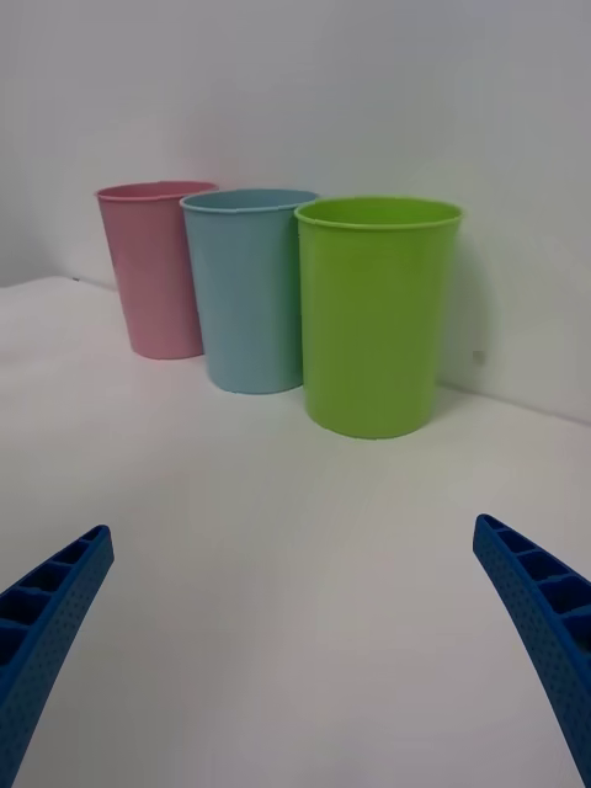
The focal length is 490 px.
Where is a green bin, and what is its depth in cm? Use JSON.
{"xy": [374, 319], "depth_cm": 44.9}
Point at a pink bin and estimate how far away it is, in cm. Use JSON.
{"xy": [155, 271], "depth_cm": 62.8}
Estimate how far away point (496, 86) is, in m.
0.450
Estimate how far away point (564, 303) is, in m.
0.496
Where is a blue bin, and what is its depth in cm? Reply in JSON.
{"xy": [251, 288], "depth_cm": 53.5}
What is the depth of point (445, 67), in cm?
46.8
